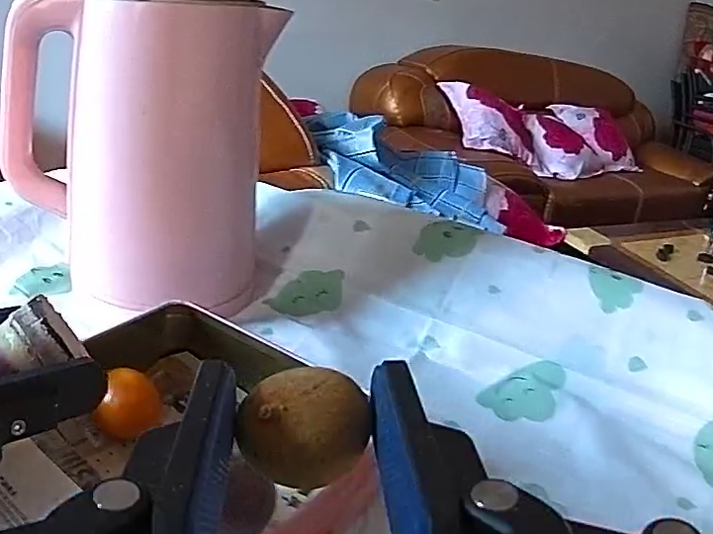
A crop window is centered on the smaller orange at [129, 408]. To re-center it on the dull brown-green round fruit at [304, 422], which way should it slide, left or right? Right.
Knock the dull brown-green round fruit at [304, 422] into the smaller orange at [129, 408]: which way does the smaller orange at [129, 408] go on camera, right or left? Left.
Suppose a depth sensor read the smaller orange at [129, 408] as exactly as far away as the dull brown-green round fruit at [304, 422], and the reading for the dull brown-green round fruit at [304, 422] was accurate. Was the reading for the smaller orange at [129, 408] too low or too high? Too low.
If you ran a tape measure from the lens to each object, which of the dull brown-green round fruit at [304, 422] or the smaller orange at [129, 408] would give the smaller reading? The dull brown-green round fruit.
